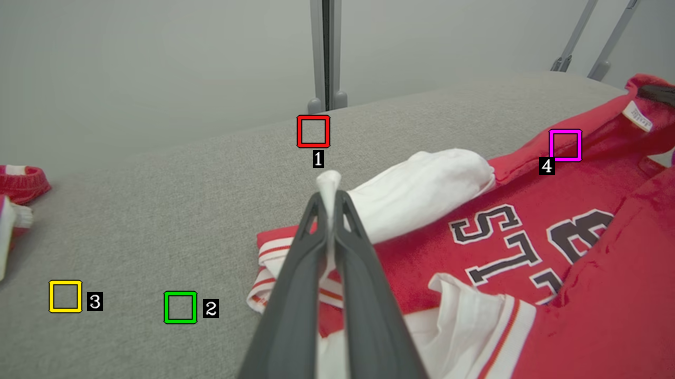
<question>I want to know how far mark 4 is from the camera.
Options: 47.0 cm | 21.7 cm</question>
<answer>21.7 cm</answer>
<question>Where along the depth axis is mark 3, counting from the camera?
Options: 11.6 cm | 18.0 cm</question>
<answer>18.0 cm</answer>
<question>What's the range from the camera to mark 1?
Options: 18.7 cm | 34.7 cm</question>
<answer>34.7 cm</answer>
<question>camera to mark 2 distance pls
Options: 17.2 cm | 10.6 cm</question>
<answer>17.2 cm</answer>
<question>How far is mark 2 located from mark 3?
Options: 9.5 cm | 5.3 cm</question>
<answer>9.5 cm</answer>
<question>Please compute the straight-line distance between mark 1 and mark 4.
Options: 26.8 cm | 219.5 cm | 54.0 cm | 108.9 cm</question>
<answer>26.8 cm</answer>
